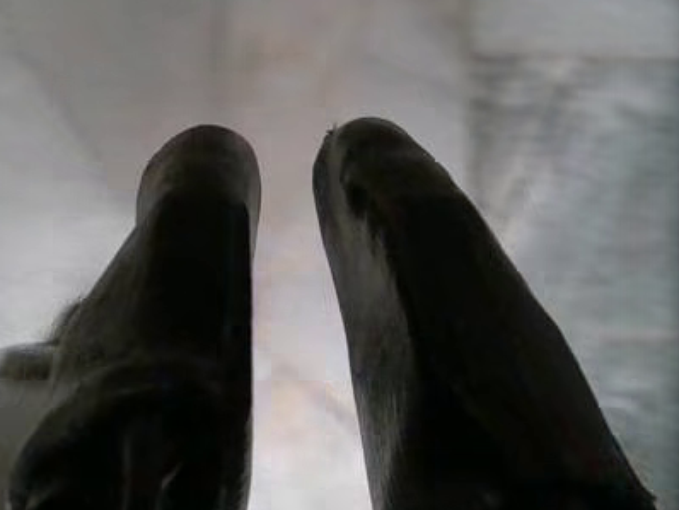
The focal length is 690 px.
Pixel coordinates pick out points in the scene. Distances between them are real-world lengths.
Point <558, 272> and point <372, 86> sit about 26.3 cm from each other.
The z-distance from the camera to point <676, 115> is 77.5 cm.
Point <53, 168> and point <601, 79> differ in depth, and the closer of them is point <53, 168>.
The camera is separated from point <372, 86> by 65.0 cm.
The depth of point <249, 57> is 62.5 cm.
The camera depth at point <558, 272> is 71.1 cm.
